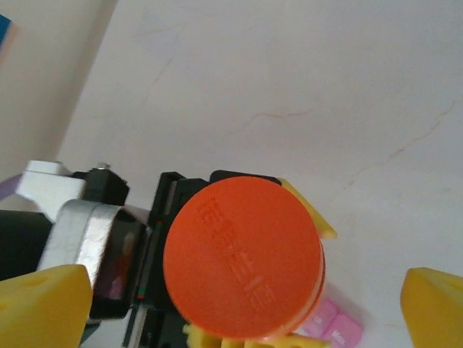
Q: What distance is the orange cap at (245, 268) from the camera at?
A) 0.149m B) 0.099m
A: B)
